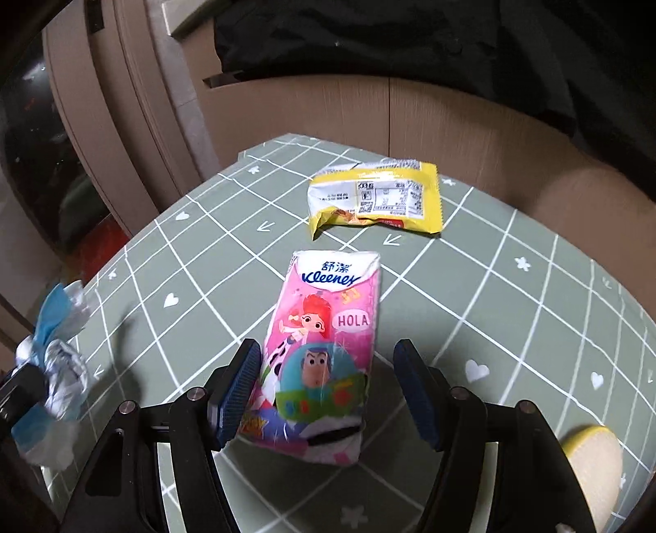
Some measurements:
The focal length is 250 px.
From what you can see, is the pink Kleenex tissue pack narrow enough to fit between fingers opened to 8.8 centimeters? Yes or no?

yes

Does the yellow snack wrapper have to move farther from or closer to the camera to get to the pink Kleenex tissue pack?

closer

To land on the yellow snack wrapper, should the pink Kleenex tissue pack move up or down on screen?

up

